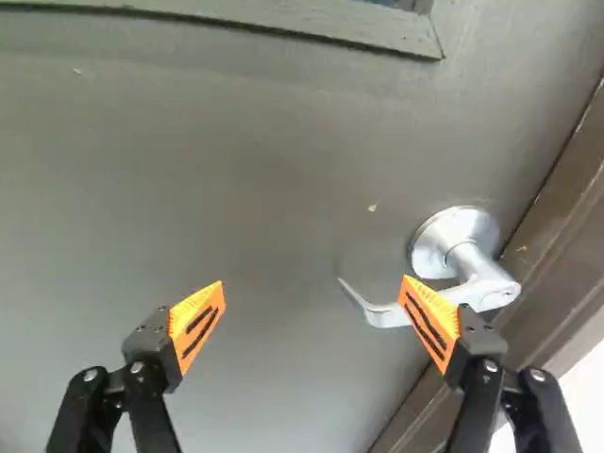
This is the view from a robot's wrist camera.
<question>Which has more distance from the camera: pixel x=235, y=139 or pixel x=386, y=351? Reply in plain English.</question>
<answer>Pixel x=386, y=351 is the farther one.</answer>
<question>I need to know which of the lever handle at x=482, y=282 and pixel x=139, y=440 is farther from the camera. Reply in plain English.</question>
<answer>The lever handle at x=482, y=282, I'd say.</answer>
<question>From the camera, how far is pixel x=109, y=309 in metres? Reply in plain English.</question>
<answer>It's about 0.250 m away.</answer>
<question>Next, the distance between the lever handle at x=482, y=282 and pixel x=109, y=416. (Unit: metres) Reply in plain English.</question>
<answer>Just about 0.240 m.</answer>
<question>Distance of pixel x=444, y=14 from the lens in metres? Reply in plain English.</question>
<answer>Roughly 0.141 m from the viewpoint.</answer>
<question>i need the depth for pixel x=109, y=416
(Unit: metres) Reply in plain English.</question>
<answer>Estimated at 0.102 m.</answer>
